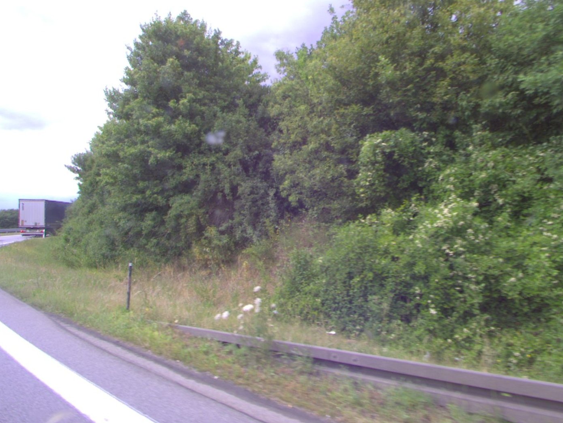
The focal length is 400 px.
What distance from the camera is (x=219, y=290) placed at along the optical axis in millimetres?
9756

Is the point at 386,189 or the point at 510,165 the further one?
the point at 386,189

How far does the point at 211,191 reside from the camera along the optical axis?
12.5 m

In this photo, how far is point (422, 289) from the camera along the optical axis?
5.99 meters

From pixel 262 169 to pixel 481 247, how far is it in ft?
26.0

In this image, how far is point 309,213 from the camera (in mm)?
12680

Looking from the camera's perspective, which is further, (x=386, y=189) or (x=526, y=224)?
(x=386, y=189)

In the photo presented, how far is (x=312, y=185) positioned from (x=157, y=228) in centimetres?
662

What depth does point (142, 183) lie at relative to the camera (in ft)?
44.2

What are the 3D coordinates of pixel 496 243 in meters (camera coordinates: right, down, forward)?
(3.31, 0.48, 5.90)

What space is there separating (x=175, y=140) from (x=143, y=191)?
324 cm

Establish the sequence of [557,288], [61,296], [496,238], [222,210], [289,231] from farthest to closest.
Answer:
[222,210] > [289,231] > [61,296] > [496,238] > [557,288]

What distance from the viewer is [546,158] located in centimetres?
639

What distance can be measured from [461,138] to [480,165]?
3.41ft

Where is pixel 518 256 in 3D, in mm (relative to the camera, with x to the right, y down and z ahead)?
(3645, 663, 5857)

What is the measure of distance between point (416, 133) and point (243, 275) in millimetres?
5569

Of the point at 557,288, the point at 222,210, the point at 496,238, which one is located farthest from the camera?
the point at 222,210

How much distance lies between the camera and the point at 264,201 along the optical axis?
484 inches

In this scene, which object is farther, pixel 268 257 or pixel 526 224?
pixel 268 257

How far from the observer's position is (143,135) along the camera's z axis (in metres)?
14.9

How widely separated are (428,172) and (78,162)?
1830cm

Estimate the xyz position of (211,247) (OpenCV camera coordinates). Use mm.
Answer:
(-2074, 1037, 12231)

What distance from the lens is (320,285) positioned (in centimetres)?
718
